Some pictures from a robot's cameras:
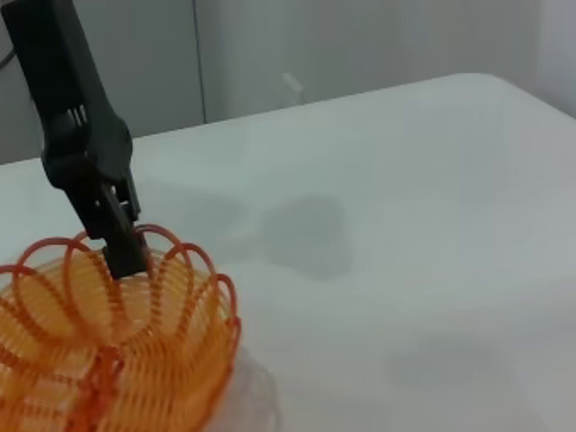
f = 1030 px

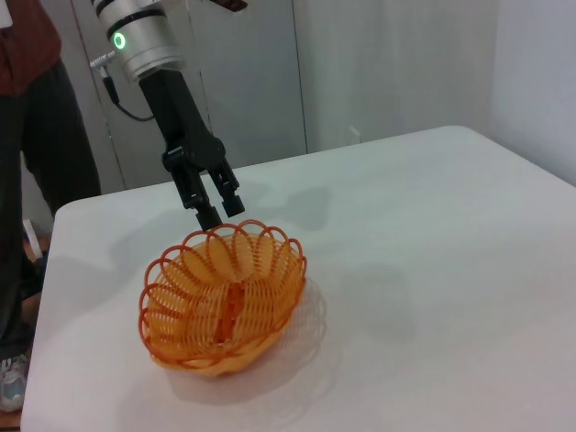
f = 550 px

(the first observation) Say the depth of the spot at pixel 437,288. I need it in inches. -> Its depth is about 23.8 in.
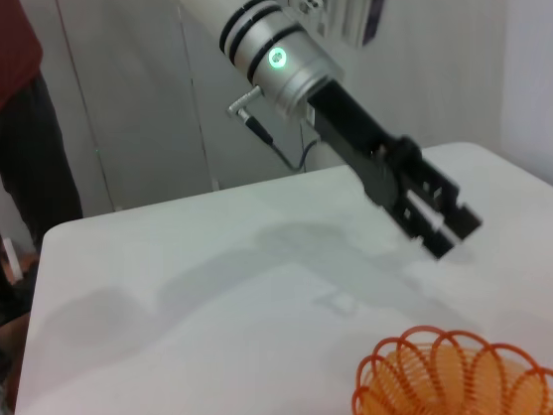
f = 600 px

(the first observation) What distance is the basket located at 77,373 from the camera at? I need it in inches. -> It's about 19.7 in away.
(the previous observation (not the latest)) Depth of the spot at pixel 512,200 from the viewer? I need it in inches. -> That's 25.8 in.
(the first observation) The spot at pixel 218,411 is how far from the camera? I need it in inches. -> Looks like 20.0 in.
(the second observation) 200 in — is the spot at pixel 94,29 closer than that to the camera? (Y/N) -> Y
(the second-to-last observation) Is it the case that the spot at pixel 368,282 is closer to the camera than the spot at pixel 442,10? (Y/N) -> Y
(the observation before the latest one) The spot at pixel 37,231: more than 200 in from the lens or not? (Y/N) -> N
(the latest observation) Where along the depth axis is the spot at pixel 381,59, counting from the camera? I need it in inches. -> I'd say 49.8 in.
